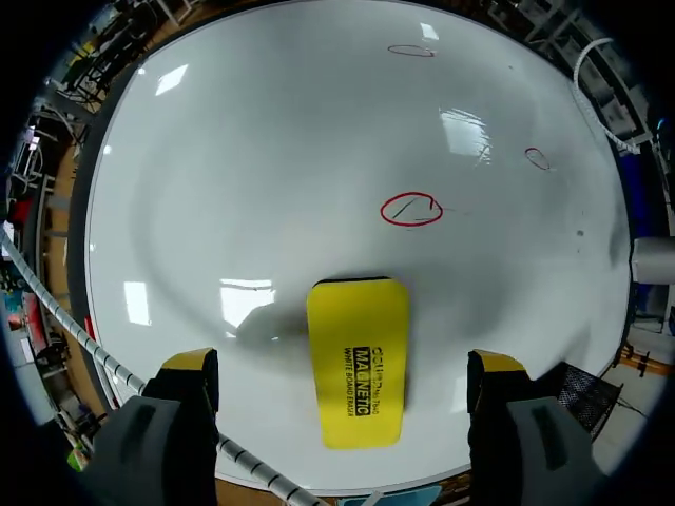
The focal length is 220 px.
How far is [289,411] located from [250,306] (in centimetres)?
8.2

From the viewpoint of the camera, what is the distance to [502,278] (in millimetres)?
130

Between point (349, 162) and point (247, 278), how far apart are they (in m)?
0.096

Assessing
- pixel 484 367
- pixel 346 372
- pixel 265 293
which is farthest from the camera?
pixel 265 293

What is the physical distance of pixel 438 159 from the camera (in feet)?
0.428

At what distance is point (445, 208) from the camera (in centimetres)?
13.0

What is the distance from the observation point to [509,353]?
13.0cm

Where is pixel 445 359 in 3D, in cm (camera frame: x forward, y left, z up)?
(12.9, -7.0, -7.0)

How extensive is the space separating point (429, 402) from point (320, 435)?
8.6 centimetres

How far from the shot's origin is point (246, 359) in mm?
127

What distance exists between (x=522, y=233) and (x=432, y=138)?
3.95 inches

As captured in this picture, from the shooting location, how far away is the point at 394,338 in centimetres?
10.2

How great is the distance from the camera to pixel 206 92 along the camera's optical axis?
12.9cm

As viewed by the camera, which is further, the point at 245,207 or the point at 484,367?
the point at 245,207

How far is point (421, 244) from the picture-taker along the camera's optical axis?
13.0 centimetres

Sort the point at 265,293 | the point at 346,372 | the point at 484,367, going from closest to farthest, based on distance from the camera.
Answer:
the point at 484,367, the point at 346,372, the point at 265,293

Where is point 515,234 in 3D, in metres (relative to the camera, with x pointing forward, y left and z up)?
(0.131, -0.130, 0.018)

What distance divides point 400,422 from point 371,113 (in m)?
0.200

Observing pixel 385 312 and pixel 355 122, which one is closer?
pixel 385 312

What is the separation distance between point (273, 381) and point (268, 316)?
46 millimetres

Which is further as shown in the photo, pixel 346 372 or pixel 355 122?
pixel 355 122

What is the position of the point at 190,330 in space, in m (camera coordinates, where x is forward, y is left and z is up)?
(0.126, 0.110, -0.052)

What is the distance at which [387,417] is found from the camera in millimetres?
101
